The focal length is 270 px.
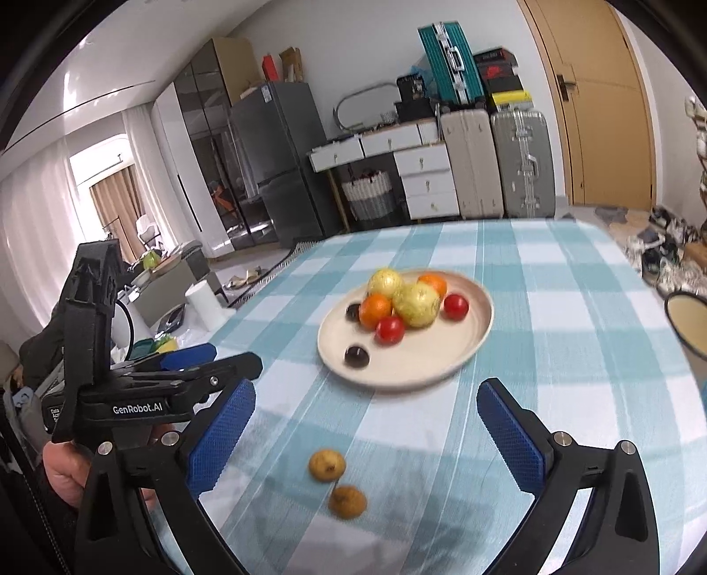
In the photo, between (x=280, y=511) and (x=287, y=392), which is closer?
(x=280, y=511)

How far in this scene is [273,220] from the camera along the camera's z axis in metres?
2.125

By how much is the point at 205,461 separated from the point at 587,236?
0.557 metres

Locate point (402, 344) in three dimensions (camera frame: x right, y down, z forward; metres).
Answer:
(0.038, 0.041, 0.286)

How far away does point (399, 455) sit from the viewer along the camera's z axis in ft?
0.612

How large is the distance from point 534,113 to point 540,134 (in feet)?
0.425

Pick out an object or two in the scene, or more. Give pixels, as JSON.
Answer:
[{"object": "cream plate", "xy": [442, 363]}]

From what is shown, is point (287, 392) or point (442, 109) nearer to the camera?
point (287, 392)

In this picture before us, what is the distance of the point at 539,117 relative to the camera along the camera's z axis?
3.215 ft

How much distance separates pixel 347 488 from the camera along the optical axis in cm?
15.5

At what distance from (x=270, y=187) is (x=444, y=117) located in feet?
4.607

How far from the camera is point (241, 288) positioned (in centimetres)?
179.1

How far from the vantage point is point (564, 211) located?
1.482 m

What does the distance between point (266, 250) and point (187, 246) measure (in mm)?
1025

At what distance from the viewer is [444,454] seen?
17.7cm

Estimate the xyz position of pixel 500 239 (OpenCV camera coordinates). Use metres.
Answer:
(0.236, -0.116, 0.428)

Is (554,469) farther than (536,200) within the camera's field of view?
No

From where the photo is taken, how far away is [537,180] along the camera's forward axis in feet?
3.965
